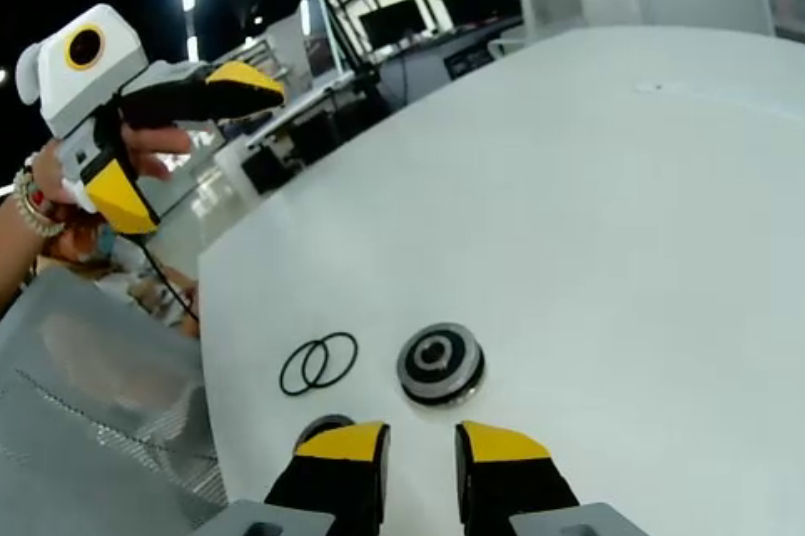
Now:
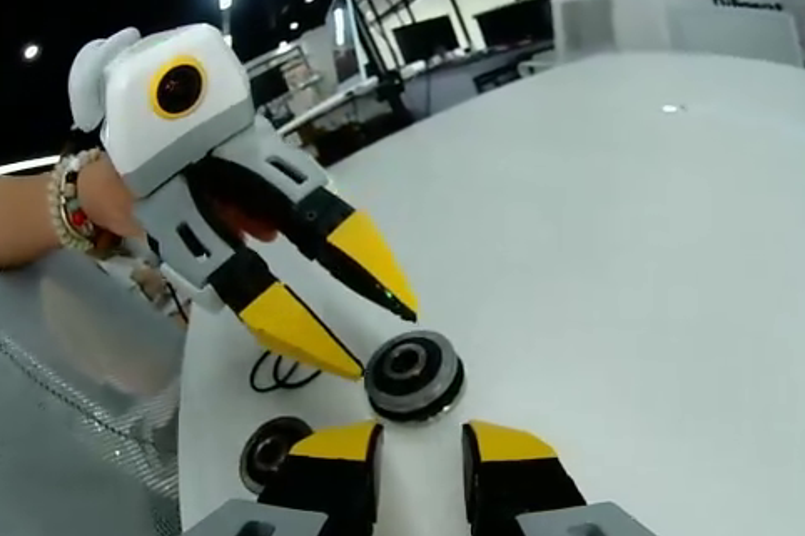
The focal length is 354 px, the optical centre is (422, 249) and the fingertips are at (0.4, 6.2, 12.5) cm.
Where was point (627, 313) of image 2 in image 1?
[621, 293]
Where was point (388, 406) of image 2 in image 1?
[420, 393]
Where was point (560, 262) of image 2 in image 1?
[557, 249]
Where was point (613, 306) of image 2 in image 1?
[608, 288]
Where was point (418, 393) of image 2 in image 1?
[446, 380]
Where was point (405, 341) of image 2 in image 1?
[431, 334]
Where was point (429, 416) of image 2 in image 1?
[458, 399]
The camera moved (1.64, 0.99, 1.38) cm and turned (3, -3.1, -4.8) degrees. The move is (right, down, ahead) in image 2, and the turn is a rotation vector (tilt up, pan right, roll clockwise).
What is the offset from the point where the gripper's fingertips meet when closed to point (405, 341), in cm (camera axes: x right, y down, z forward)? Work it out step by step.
Same point in image 1: (431, 334)
Lens distortion: small
Corrected for the turn = (431, 334) rotated by (-3, 3.1, 4.8) degrees = (442, 355)
Disparity in x = 442 − 405 = 37 px
Pixels from centre = 442 − 422 = 20 px
Depth = (focal length × move right − pixels from centre × move ahead) ÷ disparity = (354 × 1.64 − 20 × 1.38) ÷ 37 = (580.56 − 27.6) ÷ 37 = 552.96 ÷ 37 = 14.9 cm
Right of the camera = (x − centre x) × depth ÷ focal length = (405 − 422) × 14.9 ÷ 354 = -0.7 cm
Down from the camera = (y − centre y) × depth ÷ focal length = (341 − 249) × 14.9 ÷ 354 = 3.9 cm
From the fingertips = (right, down, depth) − fingertips = (-0.7, 3.9, 14.9) − (0.4, 6.2, 12.5) = (-1.1, -2.3, 2.4) cm
Would closing now pinch that exact spot? no
